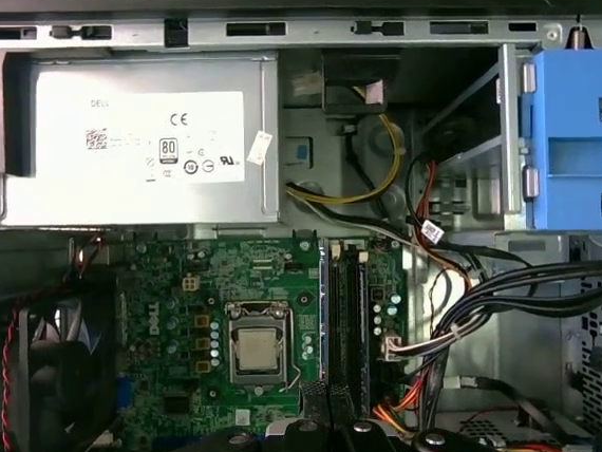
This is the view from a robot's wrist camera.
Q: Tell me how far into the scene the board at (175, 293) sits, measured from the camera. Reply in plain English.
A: The camera is 330 millimetres from the board at (175, 293).
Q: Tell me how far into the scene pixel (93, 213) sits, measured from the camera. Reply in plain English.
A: The camera is 196 millimetres from pixel (93, 213).
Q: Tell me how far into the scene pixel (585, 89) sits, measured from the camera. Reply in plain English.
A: The camera is 187 millimetres from pixel (585, 89).
